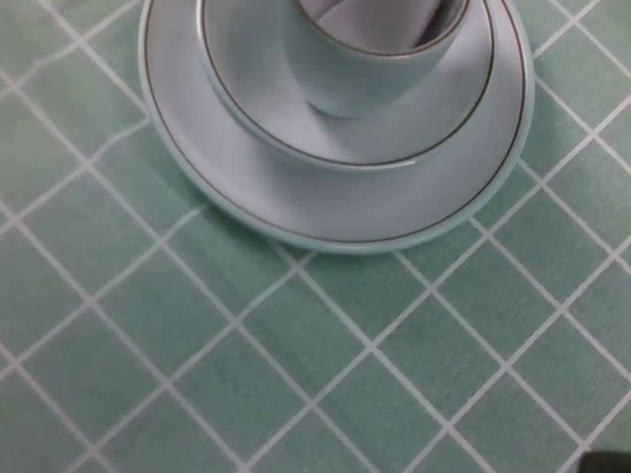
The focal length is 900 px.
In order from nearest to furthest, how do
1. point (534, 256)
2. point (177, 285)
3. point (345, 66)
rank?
1. point (345, 66)
2. point (177, 285)
3. point (534, 256)

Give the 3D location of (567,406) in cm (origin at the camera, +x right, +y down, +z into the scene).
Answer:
(11.4, 7.7, 40.4)

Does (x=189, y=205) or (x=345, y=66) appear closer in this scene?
(x=345, y=66)

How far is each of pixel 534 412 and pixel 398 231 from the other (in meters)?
0.102

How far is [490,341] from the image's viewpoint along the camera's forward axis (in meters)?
0.408

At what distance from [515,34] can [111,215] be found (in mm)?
208

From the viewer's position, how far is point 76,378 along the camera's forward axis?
372mm

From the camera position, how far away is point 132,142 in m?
0.409

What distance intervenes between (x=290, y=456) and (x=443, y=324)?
9.2 centimetres

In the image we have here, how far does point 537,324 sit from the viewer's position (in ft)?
1.358

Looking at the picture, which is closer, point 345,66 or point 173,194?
point 345,66

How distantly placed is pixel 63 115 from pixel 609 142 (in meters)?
0.262

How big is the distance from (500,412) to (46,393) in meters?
0.196

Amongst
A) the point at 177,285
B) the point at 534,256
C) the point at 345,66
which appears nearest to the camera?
the point at 345,66

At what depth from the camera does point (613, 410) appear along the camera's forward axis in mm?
407

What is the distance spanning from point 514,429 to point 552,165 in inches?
5.16

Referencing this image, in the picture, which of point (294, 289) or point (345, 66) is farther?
point (294, 289)

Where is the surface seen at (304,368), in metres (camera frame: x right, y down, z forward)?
(-0.005, 0.057, 0.388)

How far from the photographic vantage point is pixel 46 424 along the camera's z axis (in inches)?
14.33

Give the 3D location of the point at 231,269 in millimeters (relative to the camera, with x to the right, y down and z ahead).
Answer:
(-37, 15, 397)

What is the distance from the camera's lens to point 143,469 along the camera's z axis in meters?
0.365

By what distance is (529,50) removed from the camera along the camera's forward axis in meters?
0.434

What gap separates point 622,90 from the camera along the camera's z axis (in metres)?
0.461
